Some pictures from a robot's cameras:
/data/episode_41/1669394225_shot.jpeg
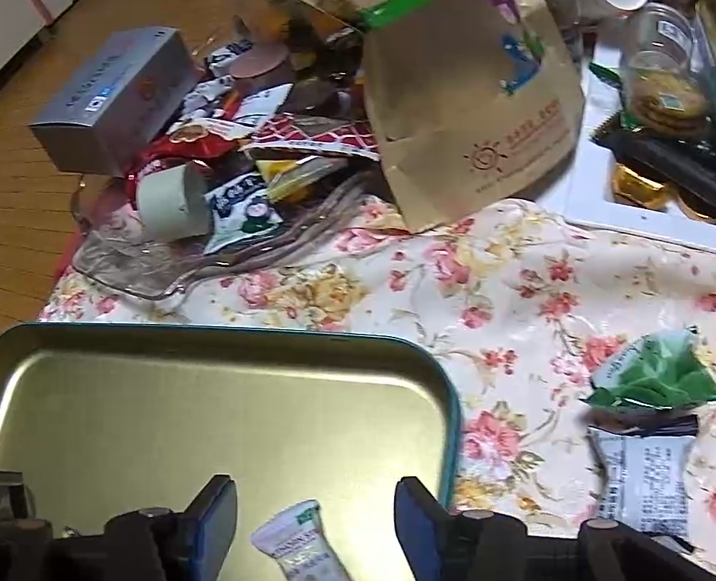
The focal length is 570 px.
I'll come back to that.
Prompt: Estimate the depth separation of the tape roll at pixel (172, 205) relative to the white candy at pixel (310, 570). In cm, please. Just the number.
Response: 10.5

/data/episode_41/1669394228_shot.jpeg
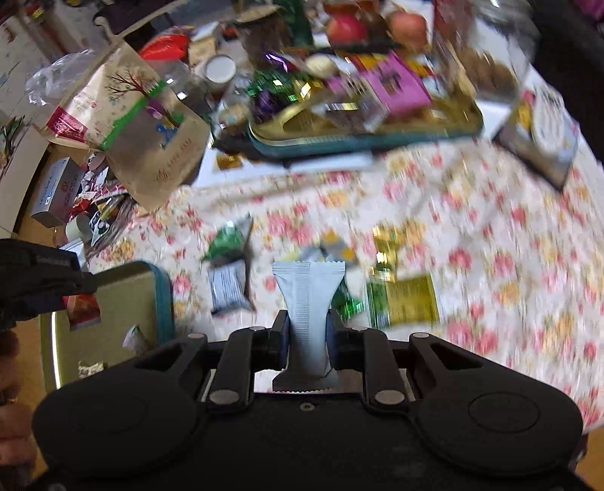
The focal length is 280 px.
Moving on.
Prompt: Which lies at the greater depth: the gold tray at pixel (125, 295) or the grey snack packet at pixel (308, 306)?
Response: gold tray

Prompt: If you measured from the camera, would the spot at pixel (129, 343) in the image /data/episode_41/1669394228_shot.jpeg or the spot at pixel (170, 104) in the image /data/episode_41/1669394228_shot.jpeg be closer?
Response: spot at pixel (129, 343) in the image /data/episode_41/1669394228_shot.jpeg

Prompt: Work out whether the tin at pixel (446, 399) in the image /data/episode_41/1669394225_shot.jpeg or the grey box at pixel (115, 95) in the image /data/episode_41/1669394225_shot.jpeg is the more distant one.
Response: grey box

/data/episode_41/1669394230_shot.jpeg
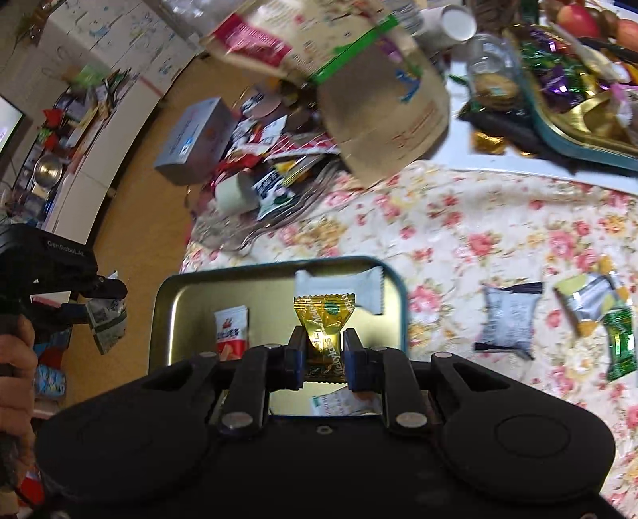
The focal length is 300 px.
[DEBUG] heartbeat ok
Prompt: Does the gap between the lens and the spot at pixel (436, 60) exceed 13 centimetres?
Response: Yes.

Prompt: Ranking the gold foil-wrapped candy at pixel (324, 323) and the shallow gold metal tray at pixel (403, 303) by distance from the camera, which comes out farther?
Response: shallow gold metal tray

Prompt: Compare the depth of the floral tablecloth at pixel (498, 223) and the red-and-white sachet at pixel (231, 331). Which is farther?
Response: red-and-white sachet

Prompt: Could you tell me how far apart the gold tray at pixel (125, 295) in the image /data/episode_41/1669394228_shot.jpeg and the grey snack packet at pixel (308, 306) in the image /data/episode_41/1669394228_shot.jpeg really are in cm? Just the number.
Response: 31.0

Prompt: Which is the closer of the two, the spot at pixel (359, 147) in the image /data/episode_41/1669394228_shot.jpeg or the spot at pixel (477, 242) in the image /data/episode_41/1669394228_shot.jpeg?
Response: spot at pixel (477, 242) in the image /data/episode_41/1669394228_shot.jpeg

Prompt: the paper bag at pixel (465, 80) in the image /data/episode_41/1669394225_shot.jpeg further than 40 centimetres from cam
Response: No.

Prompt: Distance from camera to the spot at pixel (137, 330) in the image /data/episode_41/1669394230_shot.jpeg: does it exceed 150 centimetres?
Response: No.

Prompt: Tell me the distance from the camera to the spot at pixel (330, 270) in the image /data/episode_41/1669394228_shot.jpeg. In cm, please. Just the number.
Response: 13.6

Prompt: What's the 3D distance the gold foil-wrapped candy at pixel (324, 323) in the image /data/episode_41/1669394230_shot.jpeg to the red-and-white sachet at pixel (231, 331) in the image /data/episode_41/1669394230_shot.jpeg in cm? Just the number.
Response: 19.2

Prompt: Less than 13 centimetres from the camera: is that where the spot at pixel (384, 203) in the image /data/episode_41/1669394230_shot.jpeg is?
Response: No.

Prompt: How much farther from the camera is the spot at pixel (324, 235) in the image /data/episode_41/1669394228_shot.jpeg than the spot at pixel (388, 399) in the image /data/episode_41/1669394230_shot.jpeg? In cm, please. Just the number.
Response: 22.8

